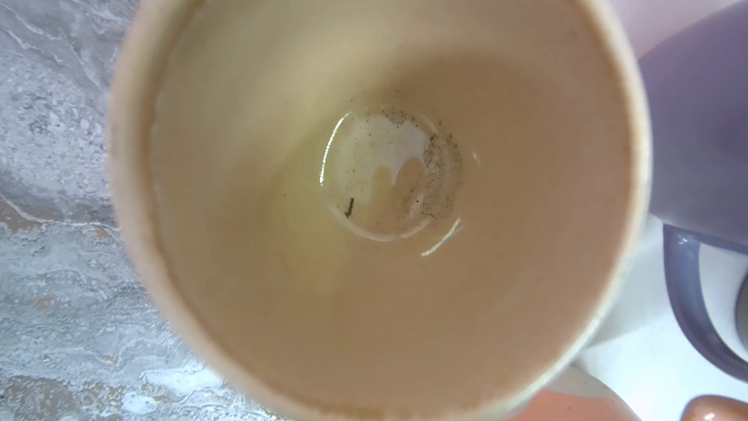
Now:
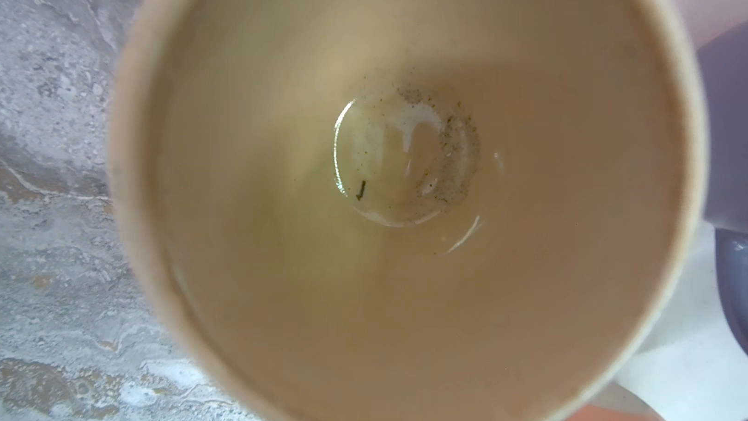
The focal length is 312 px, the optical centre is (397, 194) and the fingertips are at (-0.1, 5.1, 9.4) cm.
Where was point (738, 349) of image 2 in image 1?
[682, 334]
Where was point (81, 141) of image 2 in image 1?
[72, 172]
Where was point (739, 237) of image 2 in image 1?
[683, 232]
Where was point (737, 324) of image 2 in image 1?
[680, 311]
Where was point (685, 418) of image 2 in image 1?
[646, 398]
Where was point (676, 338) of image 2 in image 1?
[639, 324]
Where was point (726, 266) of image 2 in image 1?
[672, 258]
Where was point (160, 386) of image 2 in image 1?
[159, 395]
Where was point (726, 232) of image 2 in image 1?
[672, 228]
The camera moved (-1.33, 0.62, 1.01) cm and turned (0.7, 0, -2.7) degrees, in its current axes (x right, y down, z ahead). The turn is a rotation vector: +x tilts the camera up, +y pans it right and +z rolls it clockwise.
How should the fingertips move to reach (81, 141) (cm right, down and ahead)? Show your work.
Match in image 1: (72, 172)
Lens distortion: small, but non-square pixels can throw off triangulation
Depth ≈ 13.1 cm
Right of the camera = (x − centre x) × depth ÷ focal length = (81 − 397) × 13.1 ÷ 312 = -13.3 cm
Down from the camera = (y − centre y) × depth ÷ focal length = (141 − 194) × 13.1 ÷ 312 = -2.2 cm
Offset = (right, down, depth) − fingertips = (-13.3, -2.2, 13.1) − (-0.1, 5.1, 9.4) = (-13.2, -7.3, 3.7) cm
Would the fingertips close on that exact spot? no
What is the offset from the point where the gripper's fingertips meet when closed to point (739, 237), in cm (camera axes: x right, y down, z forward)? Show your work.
Match in image 1: (683, 232)
Lens distortion: small
Corrected for the turn = (683, 232) rotated by (-0.7, 0, 2.7) degrees = (681, 249)
Disparity in x = 681 − 739 = -58 px
Pixels from centre = 681 − 397 = 284 px
Depth = (focal length × move right − pixels from centre × move ahead) ÷ disparity = (312 × (-1.33) − 284 × 1.01) ÷ (-58) = (-414.96 − 286.84) ÷ (-58) = -701.8 ÷ (-58) = 12.1 cm
Right of the camera ≈ 13.3 cm
Down from the camera ≈ 1.5 cm
Offset = (right, down, depth) − fingertips = (13.3, 1.5, 12.1) − (-0.1, 5.1, 9.4) = (13.4, -3.6, 2.7) cm
Would the fingertips close on that exact spot? no
